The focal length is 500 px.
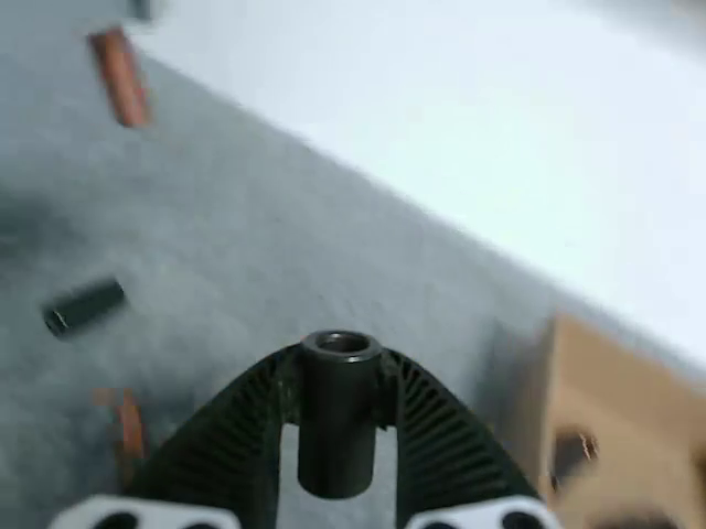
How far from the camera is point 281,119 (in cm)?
51.3

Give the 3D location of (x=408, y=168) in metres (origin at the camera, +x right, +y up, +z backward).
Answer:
(0.041, 0.094, -0.478)

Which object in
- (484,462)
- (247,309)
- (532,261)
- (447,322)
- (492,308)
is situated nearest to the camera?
(484,462)

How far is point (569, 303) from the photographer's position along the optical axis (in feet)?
1.44

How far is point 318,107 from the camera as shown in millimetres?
490

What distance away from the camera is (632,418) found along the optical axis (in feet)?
1.10

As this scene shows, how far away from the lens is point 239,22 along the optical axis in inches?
19.13

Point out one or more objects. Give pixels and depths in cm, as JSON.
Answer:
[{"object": "black sleeve", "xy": [337, 423], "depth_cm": 11.6}]

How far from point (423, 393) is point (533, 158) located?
0.36m

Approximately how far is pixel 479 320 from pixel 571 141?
0.17 meters

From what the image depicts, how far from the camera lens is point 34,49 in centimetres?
46.2

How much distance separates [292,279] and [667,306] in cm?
32.9

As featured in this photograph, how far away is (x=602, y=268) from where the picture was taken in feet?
1.46

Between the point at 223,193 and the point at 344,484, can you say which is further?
the point at 223,193

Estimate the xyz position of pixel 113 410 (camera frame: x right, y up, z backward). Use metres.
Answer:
(-0.111, -0.064, -0.218)

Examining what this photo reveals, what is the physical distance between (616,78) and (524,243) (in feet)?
0.50

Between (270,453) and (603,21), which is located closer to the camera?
(270,453)

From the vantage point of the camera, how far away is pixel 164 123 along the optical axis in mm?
438
